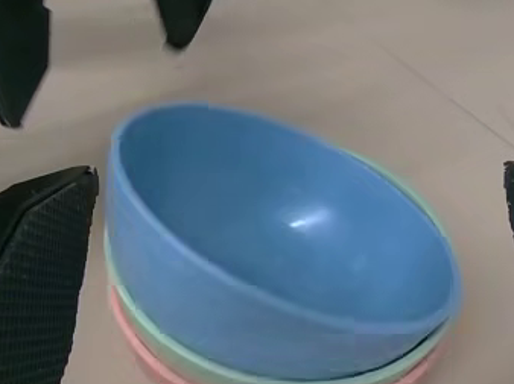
80 millimeters of clearance, enough for the blue bowl?
(A) No (B) Yes
Answer: (A) No
